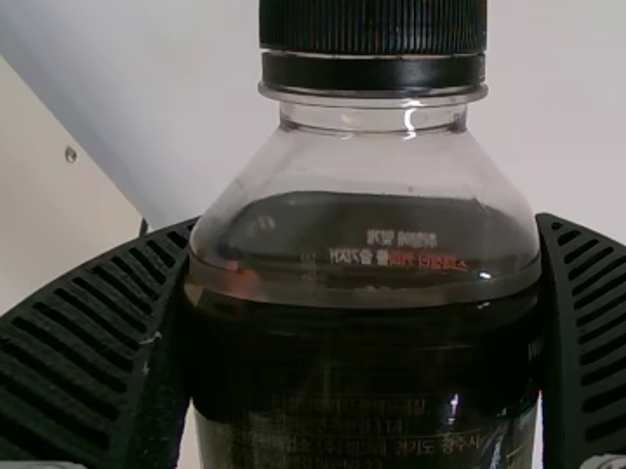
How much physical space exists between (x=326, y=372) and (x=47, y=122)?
623 mm

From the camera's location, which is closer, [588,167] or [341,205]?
[341,205]

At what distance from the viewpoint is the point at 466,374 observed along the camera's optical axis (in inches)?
3.78

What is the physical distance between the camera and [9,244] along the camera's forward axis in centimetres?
60.2

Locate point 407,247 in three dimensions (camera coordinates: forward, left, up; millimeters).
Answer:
(97, -14, -2)

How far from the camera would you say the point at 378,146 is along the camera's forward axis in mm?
105

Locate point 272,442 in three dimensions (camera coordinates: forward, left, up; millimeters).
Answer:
(102, 6, -31)

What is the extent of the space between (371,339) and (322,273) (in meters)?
0.012

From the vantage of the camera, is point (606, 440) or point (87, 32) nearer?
point (606, 440)

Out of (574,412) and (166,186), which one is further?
(166,186)

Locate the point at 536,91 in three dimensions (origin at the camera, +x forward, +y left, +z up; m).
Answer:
(0.569, -0.194, 0.125)

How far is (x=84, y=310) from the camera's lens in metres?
0.106

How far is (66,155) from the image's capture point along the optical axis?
68.6 cm

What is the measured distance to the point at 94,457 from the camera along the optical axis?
8.1 centimetres

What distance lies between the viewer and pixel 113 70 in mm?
636

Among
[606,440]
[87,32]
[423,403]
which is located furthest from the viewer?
[87,32]

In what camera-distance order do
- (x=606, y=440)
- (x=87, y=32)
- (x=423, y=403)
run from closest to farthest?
(x=606, y=440) < (x=423, y=403) < (x=87, y=32)

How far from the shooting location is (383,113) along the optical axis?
103 mm

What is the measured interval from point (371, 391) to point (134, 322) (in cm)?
3.6

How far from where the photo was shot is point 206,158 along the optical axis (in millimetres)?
719

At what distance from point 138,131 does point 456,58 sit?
0.634m
